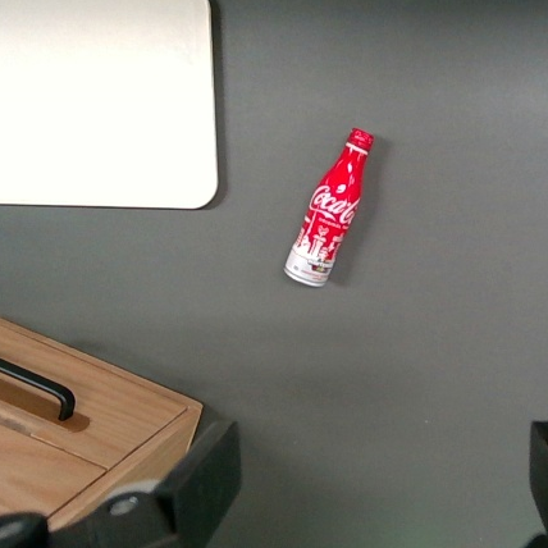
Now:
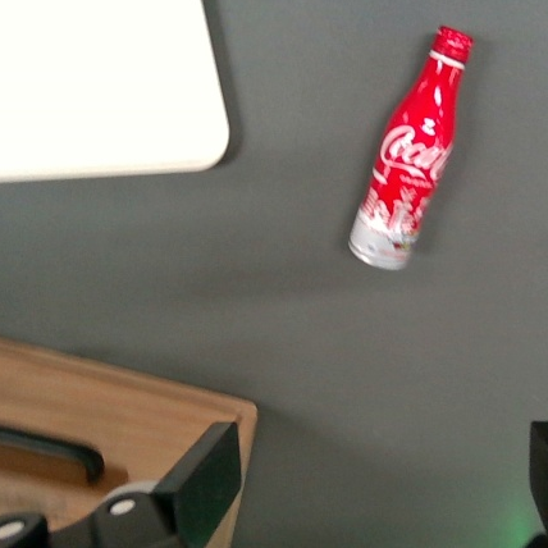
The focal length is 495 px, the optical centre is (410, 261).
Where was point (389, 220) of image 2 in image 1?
[310, 249]
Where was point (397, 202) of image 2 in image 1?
[316, 236]
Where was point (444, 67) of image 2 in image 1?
[354, 152]
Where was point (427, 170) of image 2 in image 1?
[336, 215]
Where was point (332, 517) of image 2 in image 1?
[251, 530]
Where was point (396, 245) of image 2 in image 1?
[313, 266]
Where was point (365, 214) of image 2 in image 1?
[295, 244]
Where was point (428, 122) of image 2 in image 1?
[341, 185]
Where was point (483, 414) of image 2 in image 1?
[384, 432]
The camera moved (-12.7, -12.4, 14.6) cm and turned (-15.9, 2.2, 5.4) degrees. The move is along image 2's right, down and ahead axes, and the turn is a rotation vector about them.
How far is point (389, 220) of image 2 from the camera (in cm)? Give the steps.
In image 1: (310, 249)
Lens distortion: small
Without the rotation = (310, 249) rotated by (15.9, -2.2, -5.4) degrees = (278, 118)
Shift in x = 278 - 389 = -111 px
Pixels from centre = 278 - 410 = -132 px
Depth = (focal length × move right - pixels from centre × move ahead) / shift = (495 × (-12.7) - (-132) × 14.6) / (-111) = (-6286.5 - (-1927.2)) / (-111) = -4359.3 / (-111) = 39.3 cm
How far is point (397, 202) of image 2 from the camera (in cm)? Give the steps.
In image 1: (316, 236)
Lens distortion: small
Without the rotation = (316, 236) rotated by (15.9, -2.2, -5.4) degrees = (282, 103)
Shift in x = 282 - 397 = -115 px
Pixels from centre = 282 - 410 = -128 px
Depth = (focal length × move right - pixels from centre × move ahead) / shift = (495 × (-12.7) - (-128) × 14.6) / (-115) = (-6286.5 - (-1868.8)) / (-115) = -4417.7 / (-115) = 38.4 cm
